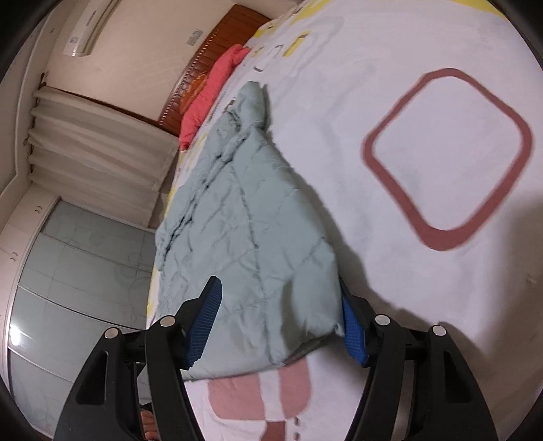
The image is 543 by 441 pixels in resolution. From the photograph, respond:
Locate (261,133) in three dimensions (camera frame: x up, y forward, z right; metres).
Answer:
(0.119, 0.244, -0.017)

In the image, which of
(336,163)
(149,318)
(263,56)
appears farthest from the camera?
(149,318)

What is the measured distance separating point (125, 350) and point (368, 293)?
110mm

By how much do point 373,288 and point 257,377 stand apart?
107 millimetres

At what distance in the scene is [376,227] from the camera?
0.328 feet

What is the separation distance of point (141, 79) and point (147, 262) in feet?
6.745

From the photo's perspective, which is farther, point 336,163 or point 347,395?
point 336,163

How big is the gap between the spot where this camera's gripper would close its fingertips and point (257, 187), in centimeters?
10.2

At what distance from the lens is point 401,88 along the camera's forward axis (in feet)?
0.332

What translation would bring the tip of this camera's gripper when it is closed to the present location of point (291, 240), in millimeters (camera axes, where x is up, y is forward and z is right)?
(28, 7, 10)

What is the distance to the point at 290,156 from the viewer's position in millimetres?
192

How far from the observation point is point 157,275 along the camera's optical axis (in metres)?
0.667

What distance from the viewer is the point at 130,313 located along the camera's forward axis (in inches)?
66.03

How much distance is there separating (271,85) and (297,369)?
0.415 metres

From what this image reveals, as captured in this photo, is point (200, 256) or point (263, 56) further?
point (263, 56)

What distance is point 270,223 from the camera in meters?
0.162

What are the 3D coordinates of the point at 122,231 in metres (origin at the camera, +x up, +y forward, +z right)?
(-0.049, 2.185, -1.964)

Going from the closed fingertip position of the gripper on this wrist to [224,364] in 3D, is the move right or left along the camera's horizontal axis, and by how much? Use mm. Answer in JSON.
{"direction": "left", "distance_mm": 42}

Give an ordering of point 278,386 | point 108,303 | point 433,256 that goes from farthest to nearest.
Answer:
1. point 108,303
2. point 278,386
3. point 433,256

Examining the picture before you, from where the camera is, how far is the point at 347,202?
12.1 cm

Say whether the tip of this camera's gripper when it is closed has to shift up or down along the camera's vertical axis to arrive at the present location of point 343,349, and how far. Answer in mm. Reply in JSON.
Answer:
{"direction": "down", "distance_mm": 25}

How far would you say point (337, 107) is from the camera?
0.154 metres

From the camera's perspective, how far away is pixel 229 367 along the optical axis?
135 millimetres

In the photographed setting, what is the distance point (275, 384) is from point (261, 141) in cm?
23.3

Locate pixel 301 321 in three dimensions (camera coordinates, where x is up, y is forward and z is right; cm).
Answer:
(-5.0, 10.4, 1.4)

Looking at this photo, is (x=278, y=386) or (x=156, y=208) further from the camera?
(x=156, y=208)

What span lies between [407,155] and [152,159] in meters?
2.212
